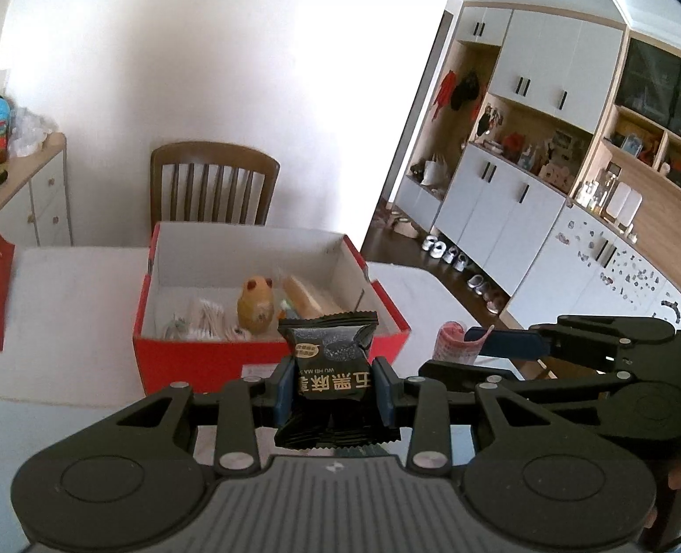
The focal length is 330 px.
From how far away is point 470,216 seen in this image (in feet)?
7.776

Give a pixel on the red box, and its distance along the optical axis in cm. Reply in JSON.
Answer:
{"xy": [267, 343], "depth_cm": 27.6}

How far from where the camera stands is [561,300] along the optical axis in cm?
170.0

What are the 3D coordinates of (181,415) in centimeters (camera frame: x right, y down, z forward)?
(-4.2, 3.7, 7.4)

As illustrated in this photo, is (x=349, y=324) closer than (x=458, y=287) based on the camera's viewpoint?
Yes

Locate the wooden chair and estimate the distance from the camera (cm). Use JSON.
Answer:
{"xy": [214, 185], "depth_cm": 108.8}

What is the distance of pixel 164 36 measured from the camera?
70.5 centimetres

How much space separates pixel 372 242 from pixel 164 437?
2548 millimetres

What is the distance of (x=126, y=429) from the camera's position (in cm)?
6.2

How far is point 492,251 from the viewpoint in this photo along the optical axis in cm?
220.1

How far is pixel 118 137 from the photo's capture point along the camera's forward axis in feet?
2.758

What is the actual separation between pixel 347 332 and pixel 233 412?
0.082 m

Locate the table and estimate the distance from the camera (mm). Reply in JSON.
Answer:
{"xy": [73, 299], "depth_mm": 350}

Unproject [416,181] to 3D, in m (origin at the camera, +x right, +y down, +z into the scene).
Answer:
(0.704, -0.880, 2.924)

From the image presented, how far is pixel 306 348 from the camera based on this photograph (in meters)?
0.146

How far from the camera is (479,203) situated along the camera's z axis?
228.0 cm

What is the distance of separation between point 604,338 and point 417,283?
52.1 centimetres

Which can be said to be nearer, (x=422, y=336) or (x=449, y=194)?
(x=422, y=336)

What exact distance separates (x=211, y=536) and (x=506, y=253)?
2.374 m

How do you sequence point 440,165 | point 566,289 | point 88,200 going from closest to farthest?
point 88,200, point 566,289, point 440,165
